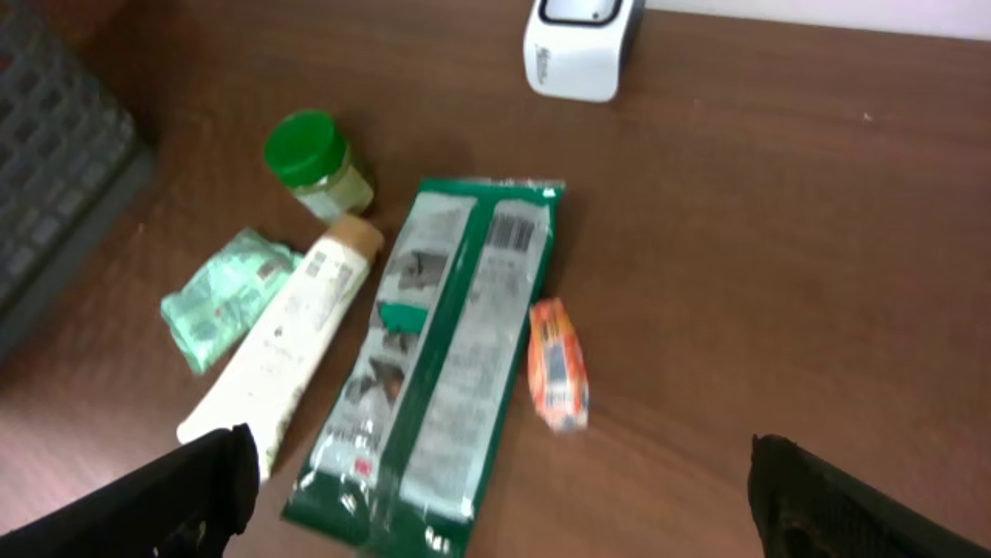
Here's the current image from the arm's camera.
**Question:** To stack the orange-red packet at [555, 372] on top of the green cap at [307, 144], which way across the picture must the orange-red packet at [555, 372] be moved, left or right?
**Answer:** Left.

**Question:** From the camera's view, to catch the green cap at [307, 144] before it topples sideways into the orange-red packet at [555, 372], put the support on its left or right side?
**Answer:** Right.

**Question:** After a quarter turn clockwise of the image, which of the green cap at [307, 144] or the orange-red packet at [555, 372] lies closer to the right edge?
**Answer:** The green cap.

